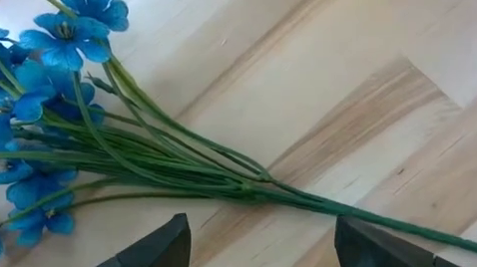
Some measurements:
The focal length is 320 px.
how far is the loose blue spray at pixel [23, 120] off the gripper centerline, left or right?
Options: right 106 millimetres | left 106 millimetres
left 106 millimetres
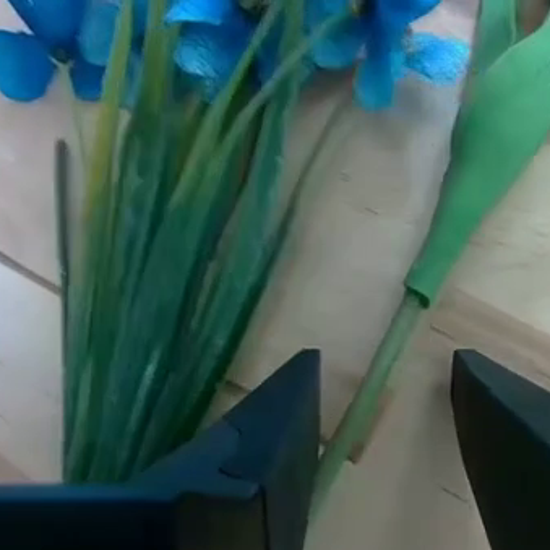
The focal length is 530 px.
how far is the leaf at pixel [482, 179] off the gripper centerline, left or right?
right 17 millimetres
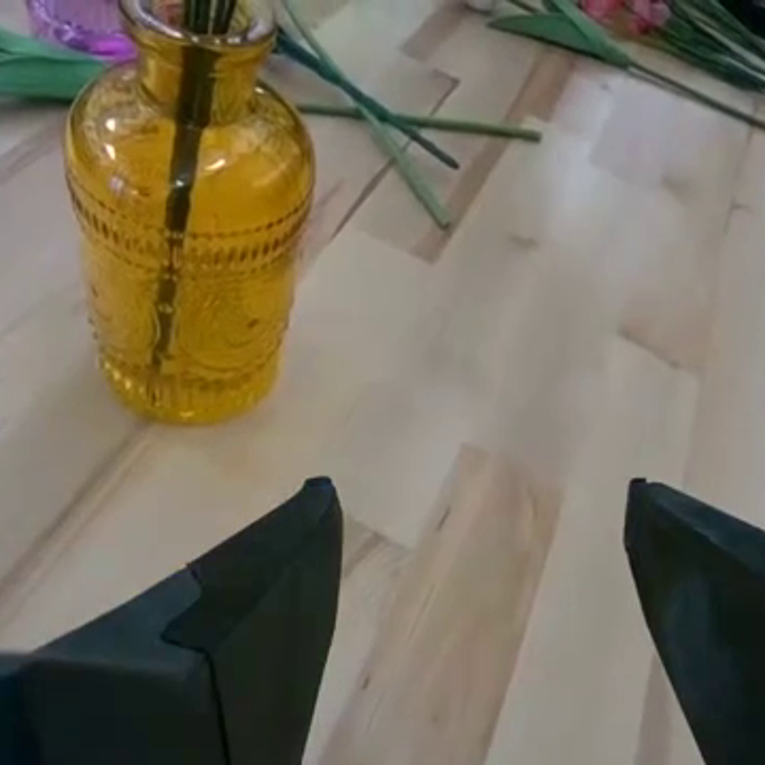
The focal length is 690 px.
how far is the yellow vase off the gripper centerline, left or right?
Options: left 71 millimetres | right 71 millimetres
left 71 millimetres
